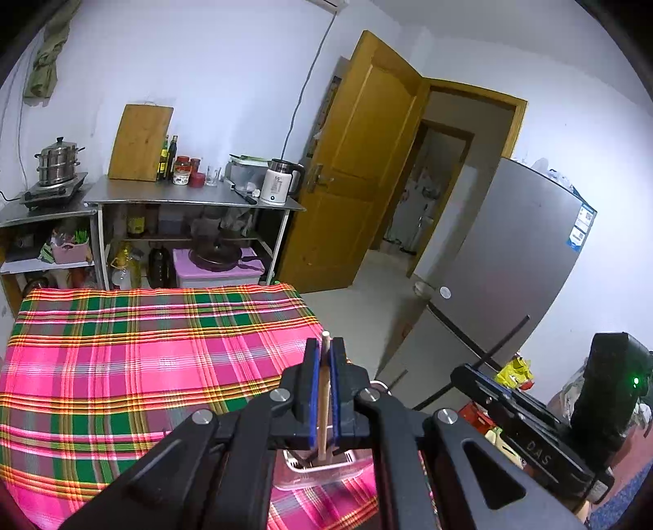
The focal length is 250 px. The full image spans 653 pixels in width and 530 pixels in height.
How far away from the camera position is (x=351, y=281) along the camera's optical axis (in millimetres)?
2310

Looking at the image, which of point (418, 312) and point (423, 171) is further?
point (423, 171)

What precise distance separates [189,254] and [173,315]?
3.353 ft

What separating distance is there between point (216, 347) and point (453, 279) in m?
0.981

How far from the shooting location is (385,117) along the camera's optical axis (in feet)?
4.605

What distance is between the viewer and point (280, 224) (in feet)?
4.578

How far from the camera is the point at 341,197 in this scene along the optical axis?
163.2cm

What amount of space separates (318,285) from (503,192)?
1.518 meters

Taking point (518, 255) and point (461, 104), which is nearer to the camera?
point (518, 255)

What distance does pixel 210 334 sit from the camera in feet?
1.505

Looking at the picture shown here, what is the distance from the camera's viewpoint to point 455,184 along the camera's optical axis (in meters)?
2.425

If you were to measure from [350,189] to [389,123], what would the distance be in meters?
0.573

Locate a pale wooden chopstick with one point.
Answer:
(325, 402)

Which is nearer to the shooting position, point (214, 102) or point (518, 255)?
point (518, 255)

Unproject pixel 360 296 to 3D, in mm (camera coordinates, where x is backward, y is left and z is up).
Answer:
(-2253, -346, -148)

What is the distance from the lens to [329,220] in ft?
5.540

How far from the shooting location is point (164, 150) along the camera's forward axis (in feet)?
3.491

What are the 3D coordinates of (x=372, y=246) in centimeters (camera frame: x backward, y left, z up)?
(-338.5, -68.8, 46.4)
